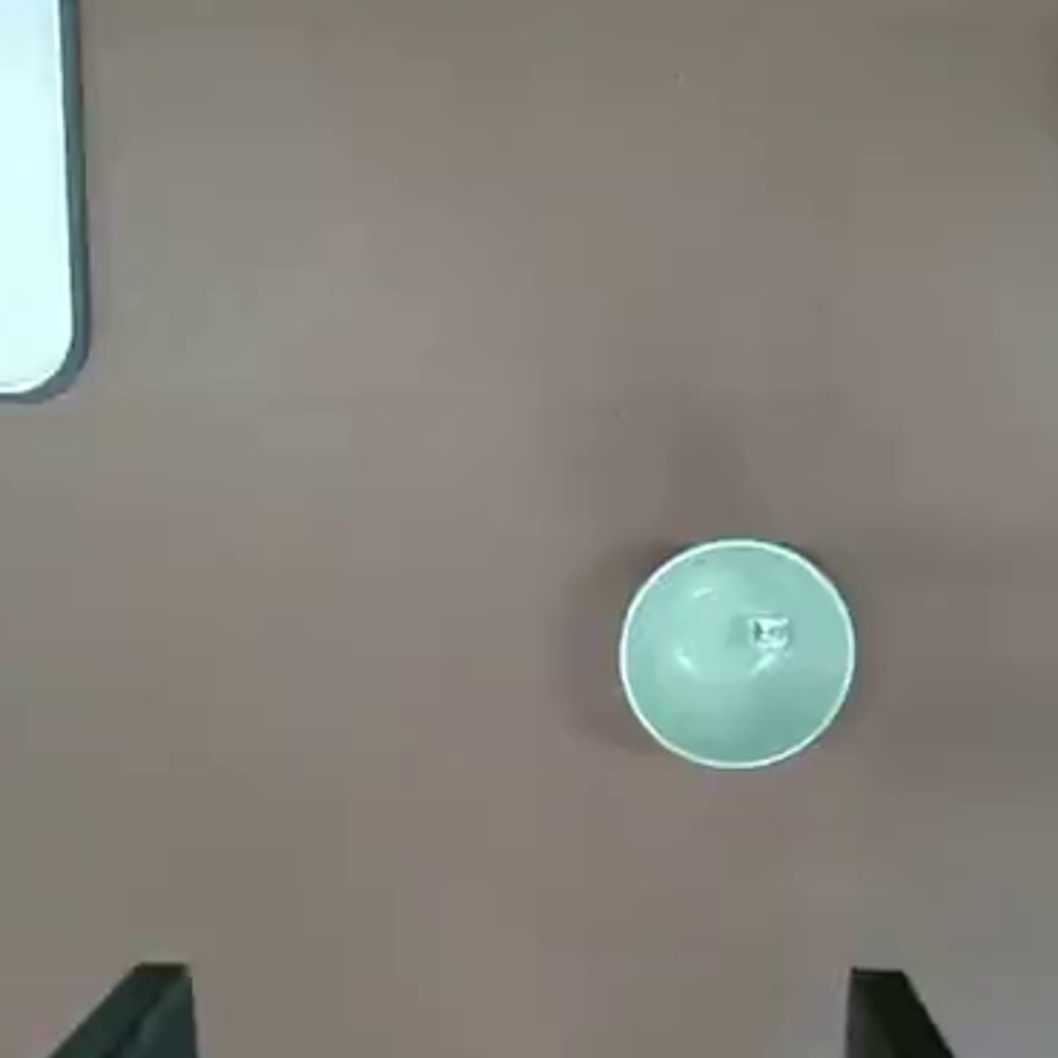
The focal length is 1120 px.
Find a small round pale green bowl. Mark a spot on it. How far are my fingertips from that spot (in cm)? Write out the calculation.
Where the fingertips would meet: pixel (528, 987), depth ≈ 15.6 cm
Small round pale green bowl: pixel (738, 637), depth ≈ 61.4 cm
Forward = object depth − fingertip depth = 61.4 − 15.6 = 45.8 cm
Right of the fingertips ≈ 9.2 cm
Down from the fingertips ≈ -4.4 cm
Distance = √(forward² + right² + down²) = √(45.8² + 9.2² + (-4.4)²) = 46.9 cm
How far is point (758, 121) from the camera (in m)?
0.581
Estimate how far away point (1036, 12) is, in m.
0.570
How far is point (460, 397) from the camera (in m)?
0.607
